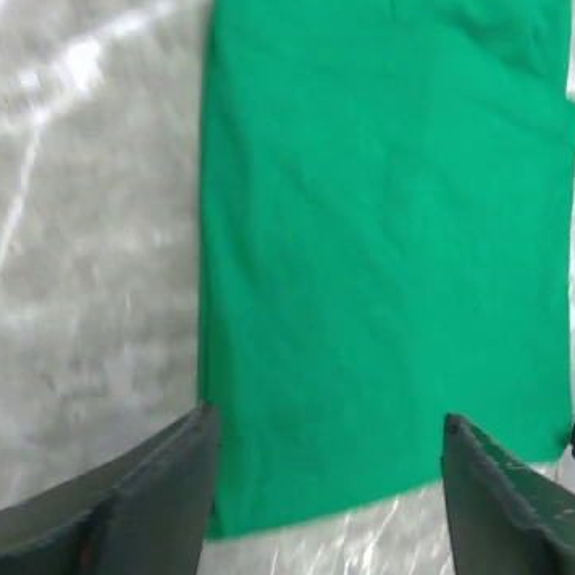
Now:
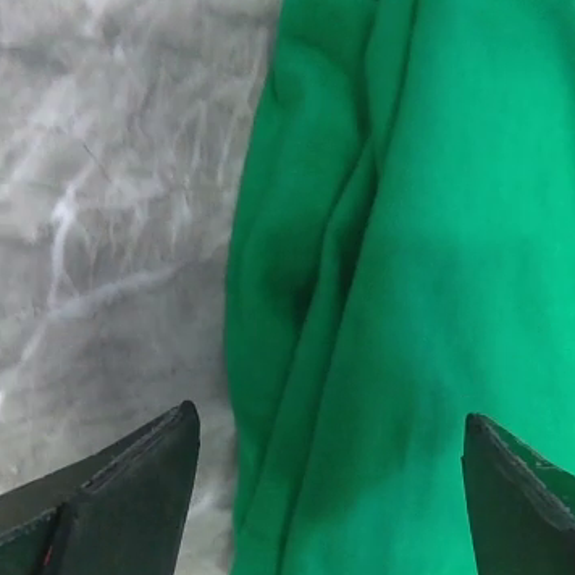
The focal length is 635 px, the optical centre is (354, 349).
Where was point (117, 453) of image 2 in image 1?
on the gripper
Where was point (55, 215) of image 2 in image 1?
out of view
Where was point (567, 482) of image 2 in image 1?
on the gripper
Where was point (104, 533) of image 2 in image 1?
on the gripper
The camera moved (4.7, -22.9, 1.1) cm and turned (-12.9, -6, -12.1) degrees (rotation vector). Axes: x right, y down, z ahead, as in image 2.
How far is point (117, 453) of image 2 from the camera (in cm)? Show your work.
Same point in image 1: it moves with the camera, so can't triangulate
Estimated depth ≈ 11.0 cm
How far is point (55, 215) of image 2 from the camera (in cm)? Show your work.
Same point in image 1: out of view, so can't triangulate
Estimated depth ≈ 13.4 cm
